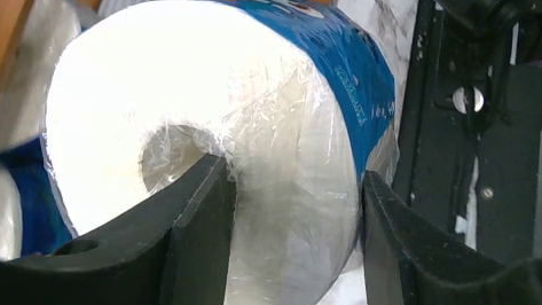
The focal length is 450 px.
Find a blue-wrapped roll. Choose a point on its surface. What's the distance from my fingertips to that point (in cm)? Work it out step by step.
Where the fingertips would meet: pixel (303, 182), depth ≈ 14.9 cm
Blue-wrapped roll: pixel (262, 109), depth ≈ 12.6 cm
Ahead = object depth - fingertip depth = 12.6 - 14.9 = -2.3 cm
Right of the fingertips ≈ -1.0 cm
Down from the fingertips ≈ -2.3 cm
Straight-line distance = sqrt(ahead^2 + right^2 + down^2) = sqrt((-2.3)^2 + (-1.0)^2 + (-2.3)^2) = 3.4 cm
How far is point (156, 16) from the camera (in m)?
0.130
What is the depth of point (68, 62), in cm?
13.8
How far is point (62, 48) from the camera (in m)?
0.271
